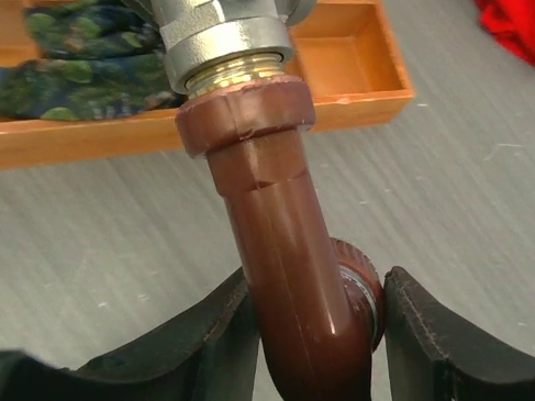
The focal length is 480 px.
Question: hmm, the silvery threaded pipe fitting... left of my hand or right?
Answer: Left, no doubt.

